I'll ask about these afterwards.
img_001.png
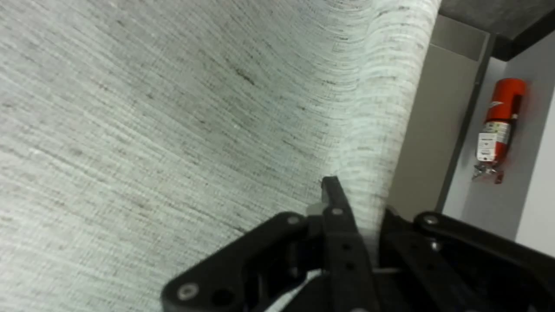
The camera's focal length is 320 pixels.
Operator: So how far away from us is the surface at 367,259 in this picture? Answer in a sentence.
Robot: Looking through the camera, the surface at 367,259 is about 9.3 cm away.
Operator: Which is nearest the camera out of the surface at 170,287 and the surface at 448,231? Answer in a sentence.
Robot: Weighing the surface at 170,287 against the surface at 448,231 for camera distance, the nearer is the surface at 170,287.
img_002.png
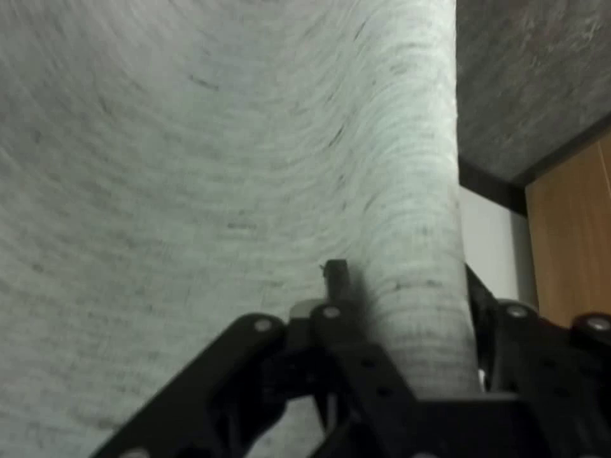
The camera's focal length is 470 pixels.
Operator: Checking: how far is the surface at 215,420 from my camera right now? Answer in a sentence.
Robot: The surface at 215,420 appears at a camera distance of 9.1 cm.
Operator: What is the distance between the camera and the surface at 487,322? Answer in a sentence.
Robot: Relative to the camera, the surface at 487,322 sits at a depth of 13.2 cm.
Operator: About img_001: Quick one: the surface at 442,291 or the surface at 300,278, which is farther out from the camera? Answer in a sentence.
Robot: When the surface at 300,278 and the surface at 442,291 are compared by camera distance, the farther is the surface at 300,278.
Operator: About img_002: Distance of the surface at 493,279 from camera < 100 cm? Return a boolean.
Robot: false
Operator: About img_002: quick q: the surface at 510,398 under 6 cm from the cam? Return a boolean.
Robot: false
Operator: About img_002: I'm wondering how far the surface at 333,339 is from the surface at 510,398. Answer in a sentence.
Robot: As the crow flies, the surface at 510,398 to the surface at 333,339 is 4.0 cm.
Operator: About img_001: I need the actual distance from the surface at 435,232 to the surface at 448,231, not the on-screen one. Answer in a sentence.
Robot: distance from the surface at 435,232 to the surface at 448,231 is roughly 0.5 cm
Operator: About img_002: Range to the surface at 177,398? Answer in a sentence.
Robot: The estimated depth of the surface at 177,398 from the camera is 9.3 cm.
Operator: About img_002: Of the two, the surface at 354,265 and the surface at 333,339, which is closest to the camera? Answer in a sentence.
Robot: In the depth comparison of the surface at 354,265 and the surface at 333,339, the closer one is the surface at 333,339.
